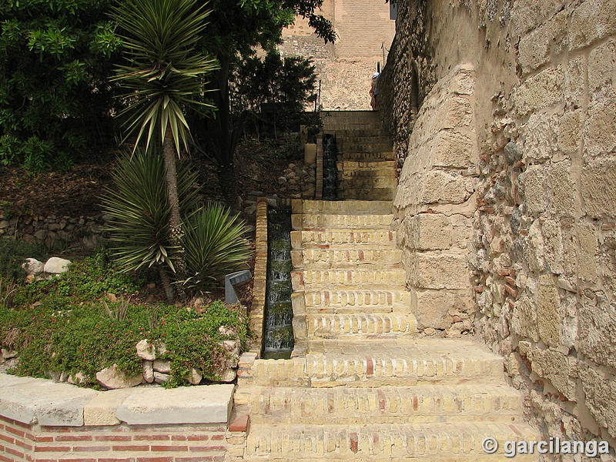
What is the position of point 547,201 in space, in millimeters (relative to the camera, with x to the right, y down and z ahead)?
(1675, -207, 2844)

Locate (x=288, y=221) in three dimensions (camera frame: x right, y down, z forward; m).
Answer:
(-0.33, -0.16, 6.75)

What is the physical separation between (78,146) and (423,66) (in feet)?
16.1

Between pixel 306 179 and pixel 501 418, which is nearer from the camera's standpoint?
pixel 501 418

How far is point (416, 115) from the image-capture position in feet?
21.9

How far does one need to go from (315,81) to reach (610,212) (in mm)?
10064

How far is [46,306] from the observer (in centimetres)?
461

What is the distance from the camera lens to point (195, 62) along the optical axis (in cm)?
430

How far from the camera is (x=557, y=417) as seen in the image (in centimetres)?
271

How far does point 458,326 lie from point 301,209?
2.75m

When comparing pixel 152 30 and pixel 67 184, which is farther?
pixel 67 184

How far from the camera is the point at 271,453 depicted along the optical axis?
2979 mm

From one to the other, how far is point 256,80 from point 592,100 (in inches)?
350

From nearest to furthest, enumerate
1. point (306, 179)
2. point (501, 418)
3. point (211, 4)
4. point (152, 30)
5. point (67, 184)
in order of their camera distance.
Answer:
point (501, 418) → point (152, 30) → point (211, 4) → point (67, 184) → point (306, 179)

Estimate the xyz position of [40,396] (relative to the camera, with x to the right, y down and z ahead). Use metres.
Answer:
(-2.07, 1.28, 3.15)

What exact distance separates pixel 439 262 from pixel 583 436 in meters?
1.93

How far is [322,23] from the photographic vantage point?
7.69 m

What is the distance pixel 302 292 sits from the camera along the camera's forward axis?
4.47 meters

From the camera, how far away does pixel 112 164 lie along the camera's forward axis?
25.0 ft

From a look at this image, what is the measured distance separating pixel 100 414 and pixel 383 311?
2.75m

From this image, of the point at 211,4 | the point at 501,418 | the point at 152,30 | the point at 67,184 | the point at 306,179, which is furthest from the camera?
the point at 306,179

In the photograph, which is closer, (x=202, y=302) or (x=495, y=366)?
(x=495, y=366)

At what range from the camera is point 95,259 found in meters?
5.31
